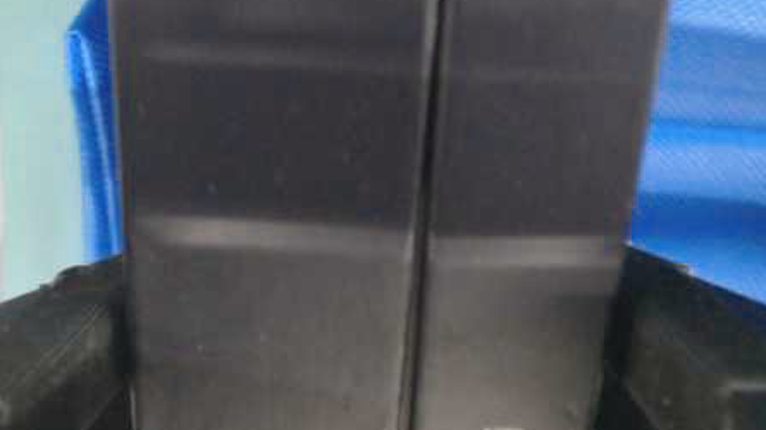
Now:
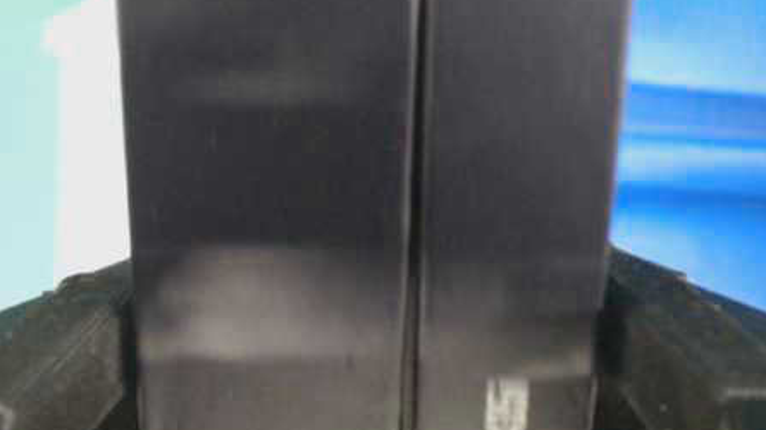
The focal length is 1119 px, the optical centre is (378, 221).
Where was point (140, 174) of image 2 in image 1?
moved
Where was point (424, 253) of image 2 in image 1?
moved
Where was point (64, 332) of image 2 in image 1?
on the gripper
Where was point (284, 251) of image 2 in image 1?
moved
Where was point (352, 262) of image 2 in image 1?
moved
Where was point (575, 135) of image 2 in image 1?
moved
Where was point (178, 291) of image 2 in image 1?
moved
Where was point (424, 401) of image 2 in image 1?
moved
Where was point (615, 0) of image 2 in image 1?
moved
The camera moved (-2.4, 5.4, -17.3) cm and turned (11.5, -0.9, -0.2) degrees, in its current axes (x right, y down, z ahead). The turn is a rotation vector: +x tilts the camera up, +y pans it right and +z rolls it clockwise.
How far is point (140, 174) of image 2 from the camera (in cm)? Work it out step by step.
Same point in image 1: it moved, so can't triangulate
Depth ≈ 11.3 cm
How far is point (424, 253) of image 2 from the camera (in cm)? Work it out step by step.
Same point in image 1: it moved, so can't triangulate
Depth ≈ 11.9 cm
